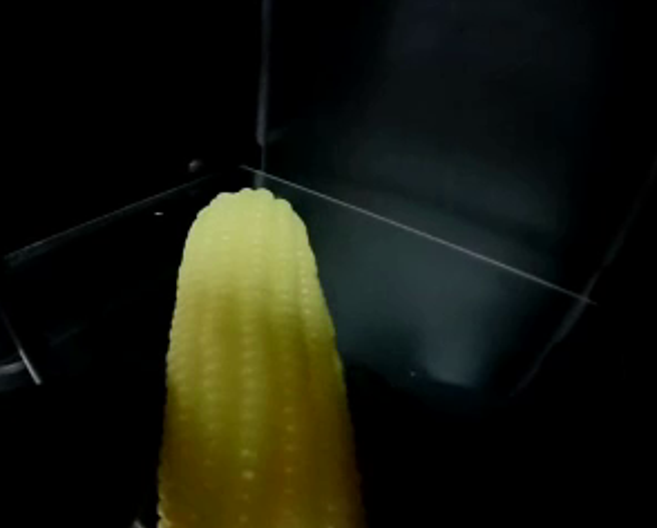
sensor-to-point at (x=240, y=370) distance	4 inches
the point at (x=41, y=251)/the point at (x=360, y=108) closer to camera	the point at (x=41, y=251)
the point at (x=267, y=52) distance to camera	10 inches
